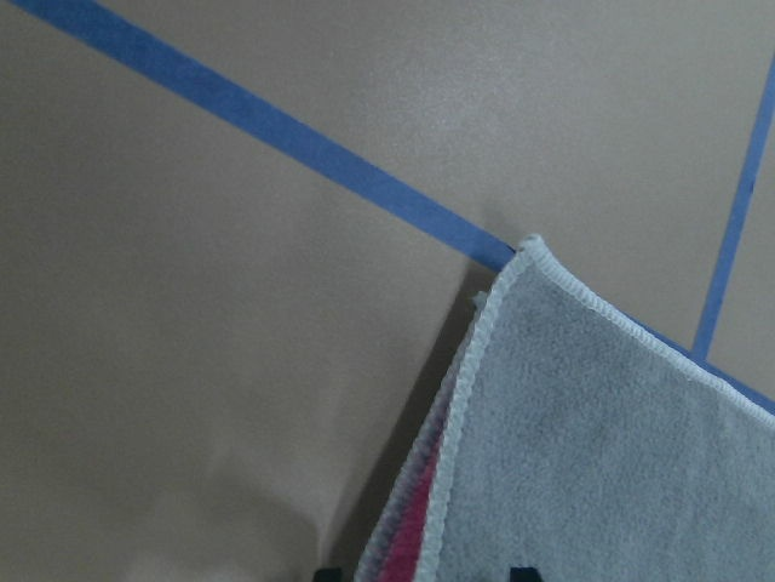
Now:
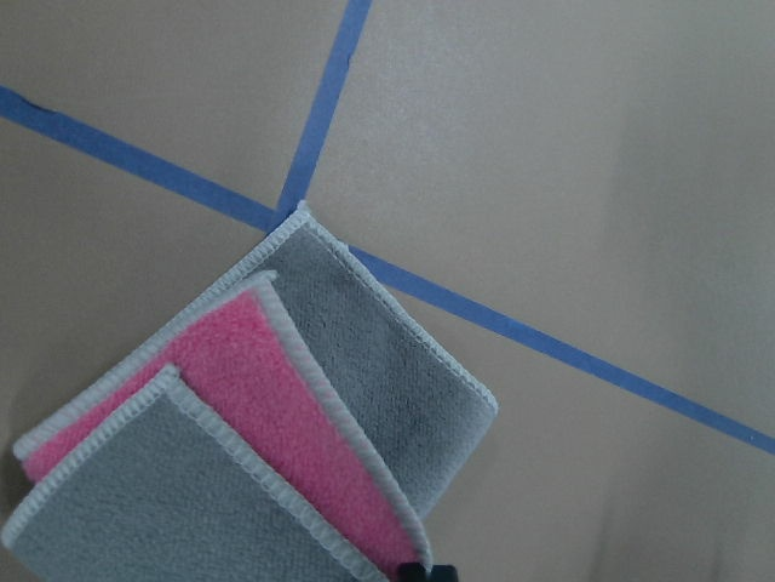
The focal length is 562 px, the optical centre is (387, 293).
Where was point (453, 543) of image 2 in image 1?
out of view
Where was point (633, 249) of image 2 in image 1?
out of view
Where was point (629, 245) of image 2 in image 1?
out of view
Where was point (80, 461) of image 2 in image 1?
out of view
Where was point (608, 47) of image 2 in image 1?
out of view
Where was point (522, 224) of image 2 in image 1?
out of view
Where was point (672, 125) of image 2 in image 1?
out of view
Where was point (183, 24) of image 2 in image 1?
[634, 155]
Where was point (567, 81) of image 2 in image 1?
out of view
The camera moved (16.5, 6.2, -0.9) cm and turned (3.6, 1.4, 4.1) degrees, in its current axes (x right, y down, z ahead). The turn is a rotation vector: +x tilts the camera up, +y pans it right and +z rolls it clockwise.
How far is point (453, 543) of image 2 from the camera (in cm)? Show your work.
In image 1: out of view, so can't triangulate
Estimated depth ≈ 26.0 cm
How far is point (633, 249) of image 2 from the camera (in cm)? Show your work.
In image 1: out of view, so can't triangulate
Estimated depth ≈ 32.7 cm
